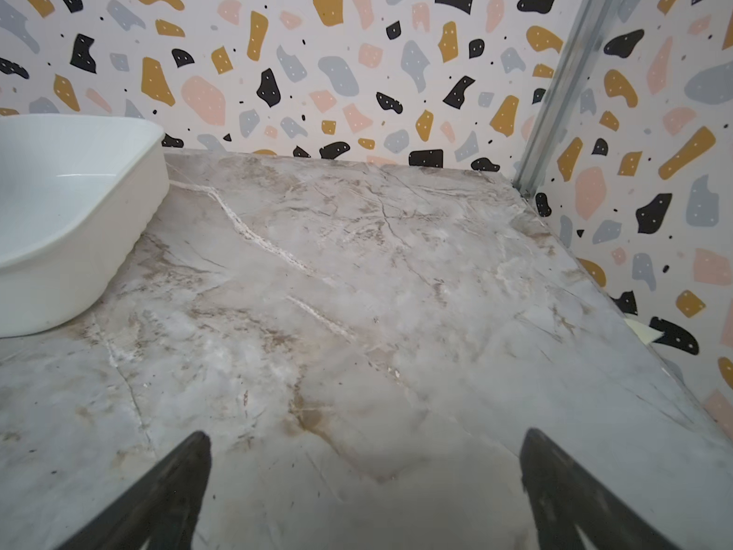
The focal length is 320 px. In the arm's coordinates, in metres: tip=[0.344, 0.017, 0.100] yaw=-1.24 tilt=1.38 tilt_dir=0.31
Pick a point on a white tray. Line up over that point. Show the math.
White tray: at (45, 189)
Where the gripper would land: (343, 542)
Offset right in the image ≈ -0.325 m
Offset up in the image ≈ 0.268 m
Image right, in the arm's axes = (cos(yaw), sin(yaw)) = (cos(-1.24), sin(-1.24)) = (0.325, -0.946)
Image up, in the arm's axes = (-sin(yaw), cos(yaw)) = (0.946, 0.325)
Move = offset right × image right + offset up × image up = -0.325 × (0.325, -0.946) + 0.268 × (0.946, 0.325) = (0.148, 0.395) m
Target = tip + move = (0.344, 0.017) + (0.148, 0.395) = (0.492, 0.412) m
Length of the move = √(0.148² + 0.395²) = 0.422 m
Lined up already (within 0.02 m)? 0.422 ≥ 0.02, so no
